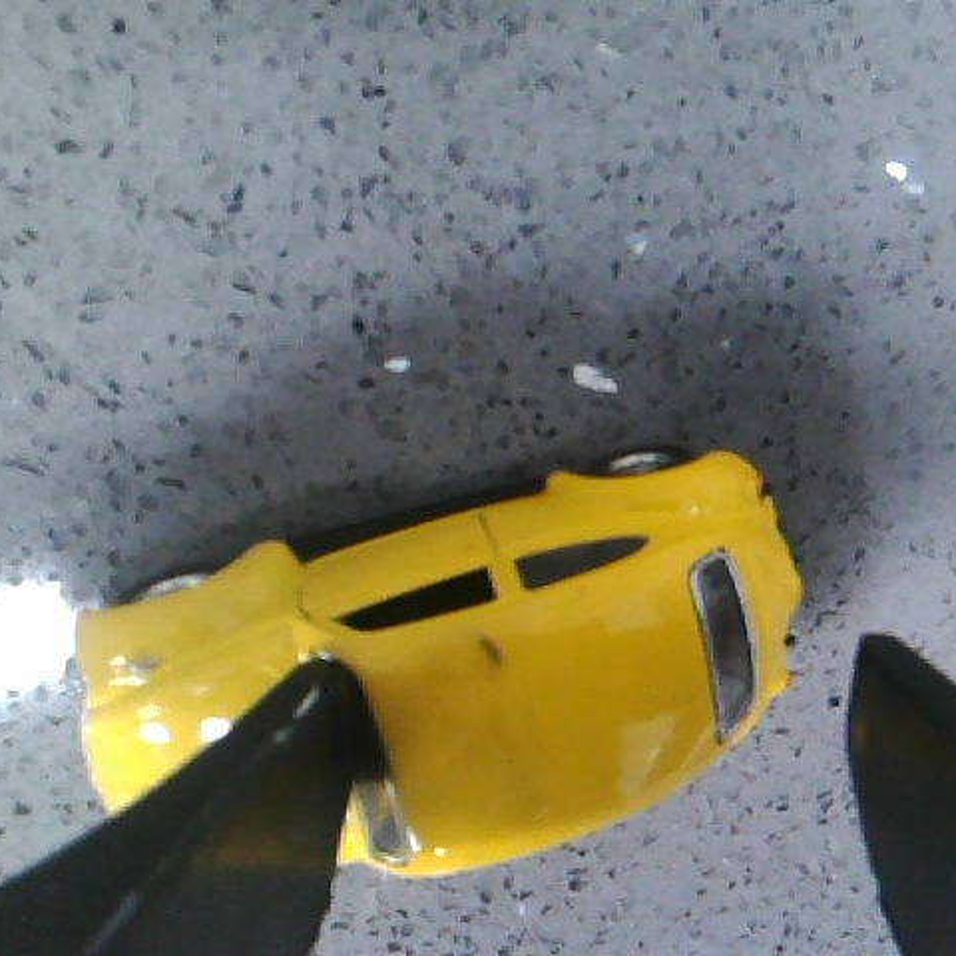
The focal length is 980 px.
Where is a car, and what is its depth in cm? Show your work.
Location: (566, 642)
Edge pixels: (408, 521), (491, 863)
Size in the image = sqrt((491 - 408)^2 + (863 - 521)^2) = 352 px
True size: about 4.3 cm
Distance from the camera = focal length * true size / size in the image = 980 * 4.3 / 352 = 12.0 cm
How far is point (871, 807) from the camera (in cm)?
10.8
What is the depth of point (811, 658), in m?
0.174
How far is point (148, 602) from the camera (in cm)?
12.5
